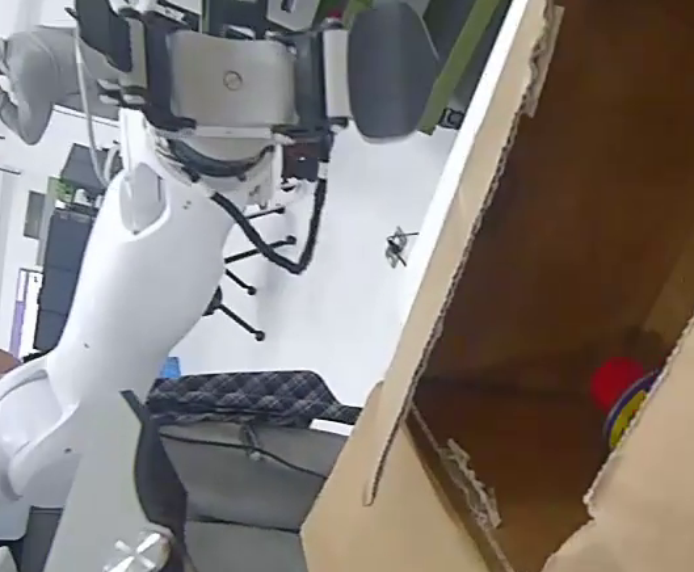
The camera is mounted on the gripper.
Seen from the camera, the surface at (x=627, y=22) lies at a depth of 29.0 cm.
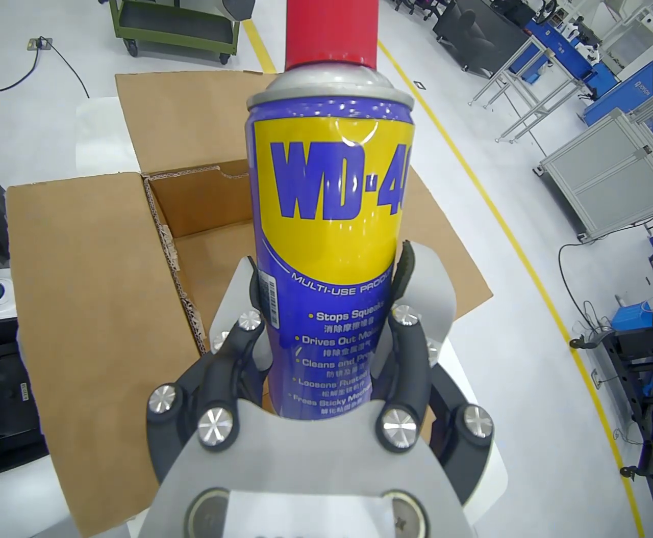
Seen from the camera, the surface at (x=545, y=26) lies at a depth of 231.6 cm.
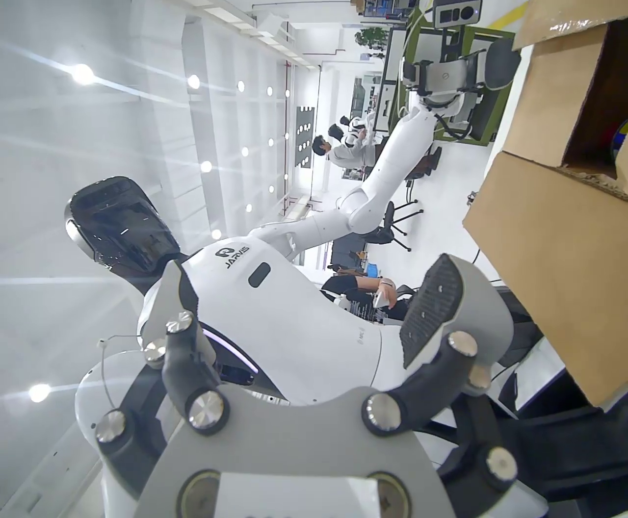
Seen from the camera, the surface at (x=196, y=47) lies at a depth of 397.6 cm.
